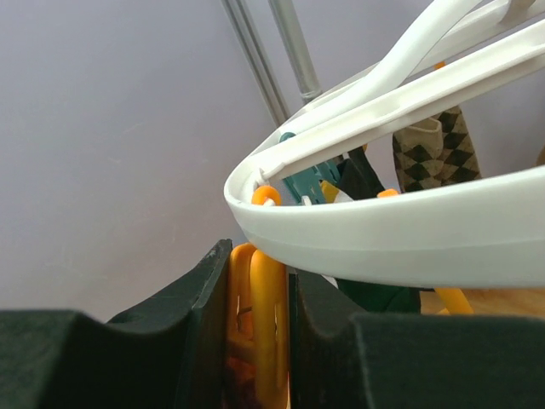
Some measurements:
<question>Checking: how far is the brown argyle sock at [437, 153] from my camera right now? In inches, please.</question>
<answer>It's 14.9 inches away.</answer>
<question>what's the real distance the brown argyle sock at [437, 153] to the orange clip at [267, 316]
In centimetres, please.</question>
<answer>I get 32.2 centimetres.</answer>
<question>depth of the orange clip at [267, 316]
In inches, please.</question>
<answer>About 4.8 inches.</answer>
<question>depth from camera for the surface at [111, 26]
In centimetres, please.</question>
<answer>The camera is 57.9 centimetres from the surface at [111, 26].</answer>
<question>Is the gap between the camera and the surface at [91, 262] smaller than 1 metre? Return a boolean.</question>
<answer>True</answer>
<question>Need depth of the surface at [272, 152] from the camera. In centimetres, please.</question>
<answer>Around 19.2 centimetres.</answer>
